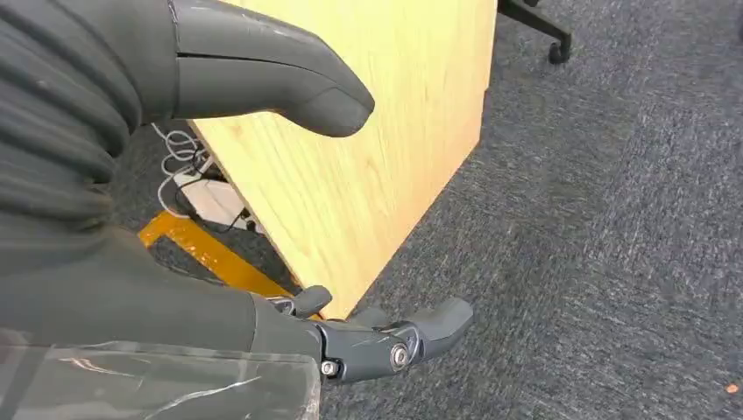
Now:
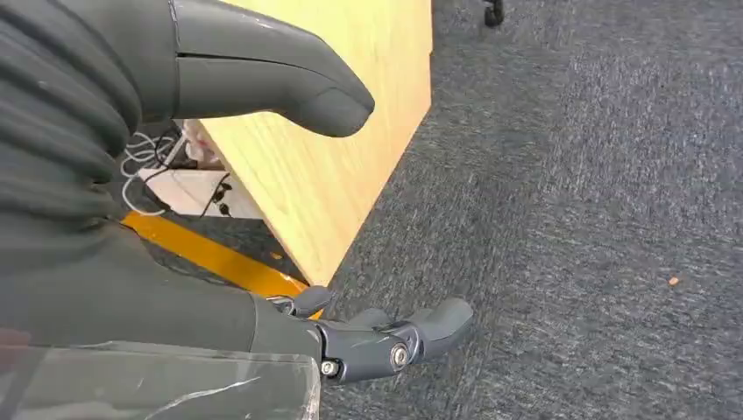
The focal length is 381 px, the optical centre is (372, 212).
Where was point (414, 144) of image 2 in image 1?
[455, 183]
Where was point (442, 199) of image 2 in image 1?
[477, 247]
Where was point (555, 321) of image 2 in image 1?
[583, 409]
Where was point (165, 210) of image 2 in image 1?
[193, 217]
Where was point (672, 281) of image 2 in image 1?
[730, 388]
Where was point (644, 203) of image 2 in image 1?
[706, 289]
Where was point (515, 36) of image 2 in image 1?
[580, 77]
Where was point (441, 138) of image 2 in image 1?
[484, 180]
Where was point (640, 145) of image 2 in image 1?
[710, 220]
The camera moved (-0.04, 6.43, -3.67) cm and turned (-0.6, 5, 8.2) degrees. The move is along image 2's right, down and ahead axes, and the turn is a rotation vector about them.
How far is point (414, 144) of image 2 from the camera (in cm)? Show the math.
In image 1: (455, 183)
Lens distortion: small
Corrected for the turn = (455, 183) rotated by (0.6, -5, -8.2) degrees = (416, 170)
Parallax in y = 170 - 144 = 26 px
Pixels from centre = 170 - 212 = -42 px
Depth = (focal length * move down - pixels from centre * move ahead) / parallax = (381 * 6.43 - (-42) * (-3.67)) / 26 = (2449.83 - 154.14) / 26 = 2295.69 / 26 = 88.3 cm
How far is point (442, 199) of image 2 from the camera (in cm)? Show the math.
In image 1: (477, 247)
Lens distortion: small
Corrected for the turn = (477, 247) rotated by (0.6, -5, -8.2) degrees = (446, 230)
Parallax in y = 230 - 199 = 31 px
Pixels from centre = 230 - 212 = 18 px
Depth = (focal length * move down - pixels from centre * move ahead) / parallax = (381 * 6.43 - 18 * (-3.67)) / 31 = (2449.83 - (-66.06)) / 31 = 2515.89 / 31 = 81.2 cm
